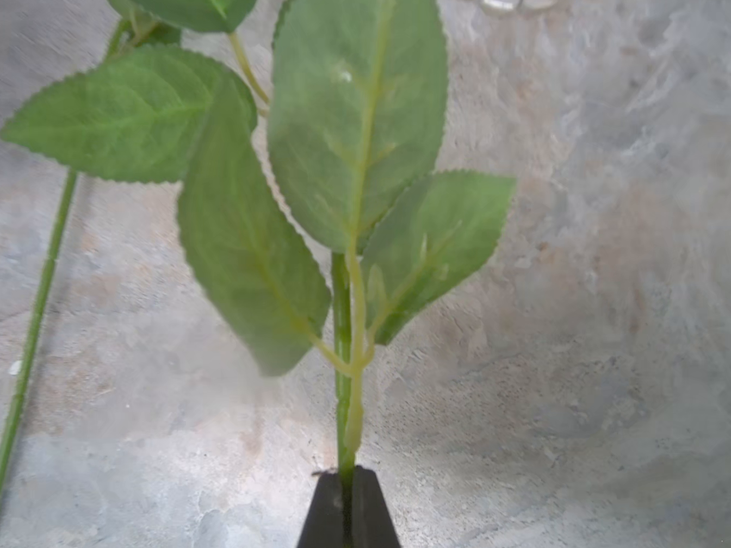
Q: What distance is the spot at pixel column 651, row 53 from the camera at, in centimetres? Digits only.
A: 20.7
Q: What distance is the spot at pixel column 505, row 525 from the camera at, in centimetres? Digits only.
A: 17.7
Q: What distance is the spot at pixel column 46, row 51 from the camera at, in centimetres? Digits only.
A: 22.4
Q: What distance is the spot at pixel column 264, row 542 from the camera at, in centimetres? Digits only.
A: 17.9
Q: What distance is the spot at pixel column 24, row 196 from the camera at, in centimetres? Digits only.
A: 21.1
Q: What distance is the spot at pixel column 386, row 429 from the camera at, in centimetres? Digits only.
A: 18.4
